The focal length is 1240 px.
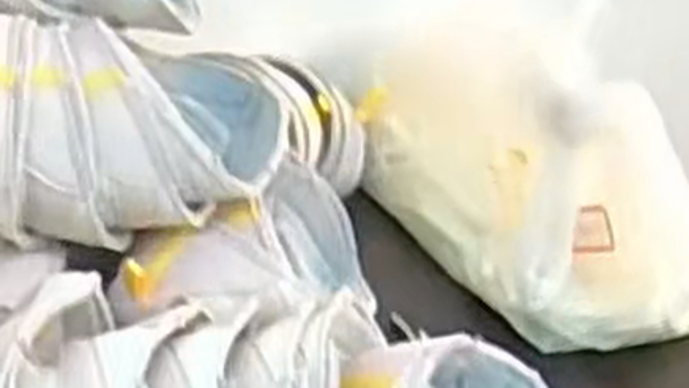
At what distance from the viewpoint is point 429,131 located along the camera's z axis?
32.04 inches

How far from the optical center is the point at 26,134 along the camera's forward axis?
498 millimetres

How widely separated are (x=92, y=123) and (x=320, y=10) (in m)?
0.395

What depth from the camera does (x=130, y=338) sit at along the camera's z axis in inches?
17.50

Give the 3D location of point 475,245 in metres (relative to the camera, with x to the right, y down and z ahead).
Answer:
(0.074, 0.029, 0.710)

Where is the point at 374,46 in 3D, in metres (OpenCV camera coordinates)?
(0.021, -0.104, 0.875)

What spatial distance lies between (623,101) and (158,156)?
30.3cm

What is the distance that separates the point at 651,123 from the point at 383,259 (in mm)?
180

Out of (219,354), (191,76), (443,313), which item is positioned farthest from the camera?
(443,313)

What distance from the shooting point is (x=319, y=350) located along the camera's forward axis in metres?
0.468

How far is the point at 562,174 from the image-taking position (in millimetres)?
699

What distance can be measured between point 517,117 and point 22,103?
0.375 metres

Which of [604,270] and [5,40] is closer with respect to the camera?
[5,40]

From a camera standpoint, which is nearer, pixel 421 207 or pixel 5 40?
pixel 5 40

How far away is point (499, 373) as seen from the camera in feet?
1.783

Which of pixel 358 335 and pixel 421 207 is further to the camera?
pixel 421 207

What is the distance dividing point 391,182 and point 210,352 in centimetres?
34.6

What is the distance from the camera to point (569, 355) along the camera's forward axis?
26.54 inches

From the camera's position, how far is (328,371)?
46.0cm

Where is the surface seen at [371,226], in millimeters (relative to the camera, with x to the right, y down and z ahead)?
(17, 20, 780)

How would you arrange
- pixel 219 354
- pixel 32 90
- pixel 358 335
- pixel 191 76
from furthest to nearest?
pixel 191 76 → pixel 358 335 → pixel 32 90 → pixel 219 354

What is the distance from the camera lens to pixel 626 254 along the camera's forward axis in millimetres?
666

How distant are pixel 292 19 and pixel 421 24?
0.091 metres
